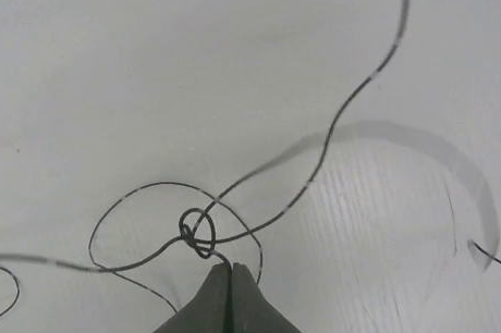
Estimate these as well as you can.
> Before I do anything, I need to know how wide the knot at x=204, y=247 is.
3.5 centimetres
> I'd like the distance from the camera to the knot at x=204, y=247.
32.3 centimetres
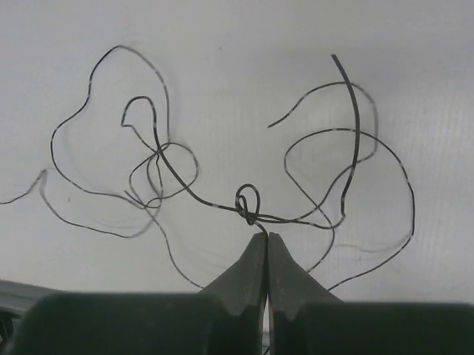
> I'd like the distance from the camera to the knot at x=242, y=204.
31.4 centimetres
